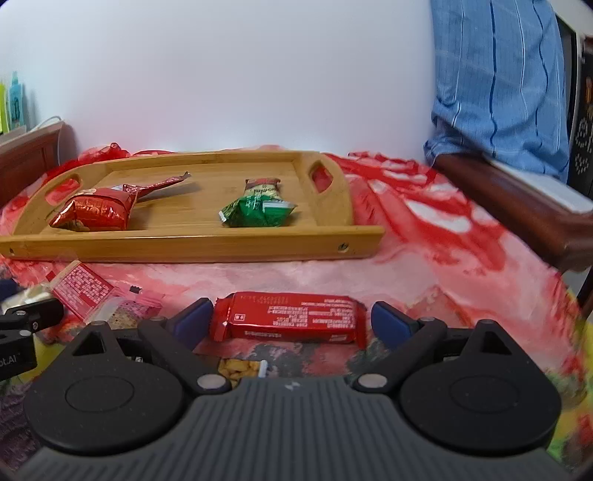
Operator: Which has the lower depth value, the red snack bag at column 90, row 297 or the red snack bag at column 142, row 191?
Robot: red snack bag at column 90, row 297
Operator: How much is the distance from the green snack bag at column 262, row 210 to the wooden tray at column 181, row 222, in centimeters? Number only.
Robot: 8.2
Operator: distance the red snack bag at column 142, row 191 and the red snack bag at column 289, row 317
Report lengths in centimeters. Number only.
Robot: 21.4
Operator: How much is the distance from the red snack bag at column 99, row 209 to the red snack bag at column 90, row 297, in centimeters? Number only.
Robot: 8.3
